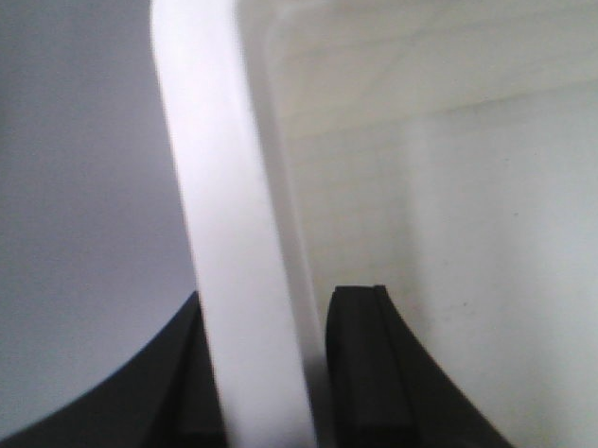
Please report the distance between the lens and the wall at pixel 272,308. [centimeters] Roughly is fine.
8 centimeters
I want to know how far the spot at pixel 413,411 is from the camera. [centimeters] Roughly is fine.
7 centimeters
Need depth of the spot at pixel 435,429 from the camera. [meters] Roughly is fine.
0.07 meters
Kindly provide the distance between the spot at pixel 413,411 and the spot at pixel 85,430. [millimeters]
47 millimeters
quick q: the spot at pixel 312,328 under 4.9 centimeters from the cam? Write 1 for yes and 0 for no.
0
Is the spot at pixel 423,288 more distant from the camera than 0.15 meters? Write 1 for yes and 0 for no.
1
